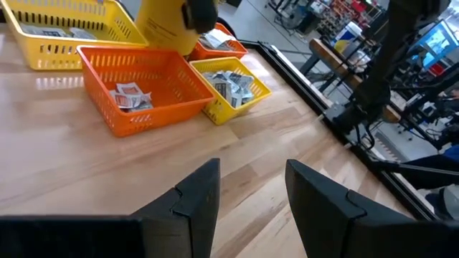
(1) How far do I shift left or right to line up with the yellow basket located at column 102, row 18?
Solution: Left 220 millimeters
(2) Measured only along the gripper's pointing direction, how far away from the fingertips is the yellow basket located at column 102, row 18?
Solution: 318 millimeters
(3) I'm aiming for the orange basket located at column 155, row 68: left or right from here?
Solution: Left
(4) Advance the TCP 140 millimeters along its approach direction: would it remain short of the orange basket located at column 155, row 68?
Solution: Yes
